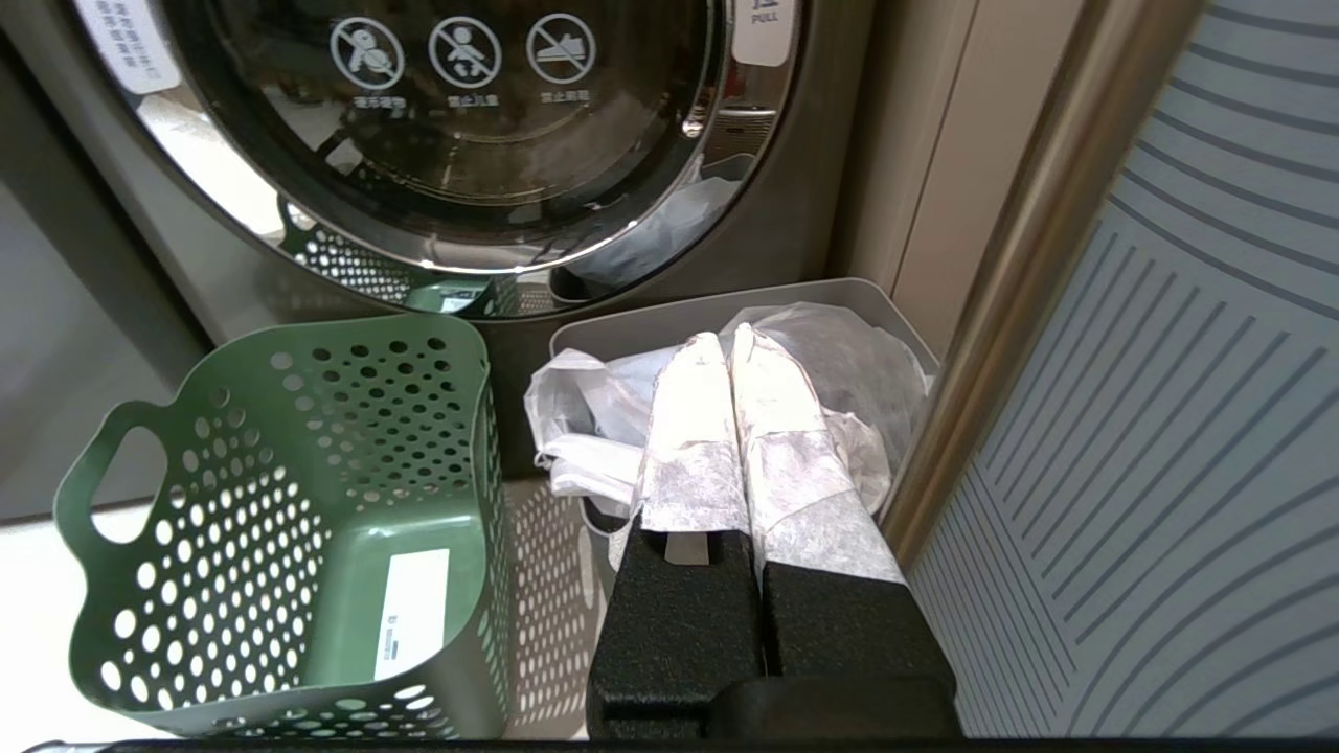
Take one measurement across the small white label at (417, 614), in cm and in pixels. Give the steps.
True span ~ 7.5 cm
Opposite edges: (382, 610), (444, 618)
Apparent span = sqrt((444 - 382)**2 + (618 - 610)**2) = 63 px
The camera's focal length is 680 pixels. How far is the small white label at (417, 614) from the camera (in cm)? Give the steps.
Depth = focal length * true span / apparent span = 680 * 7.5 / 63 = 81.0 cm
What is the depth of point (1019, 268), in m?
0.292
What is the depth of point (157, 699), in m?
0.531
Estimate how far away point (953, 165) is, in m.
0.609
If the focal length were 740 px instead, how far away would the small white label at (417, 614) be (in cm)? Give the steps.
Depth = focal length * true span / apparent span = 740 * 7.5 / 63 = 88.1 cm
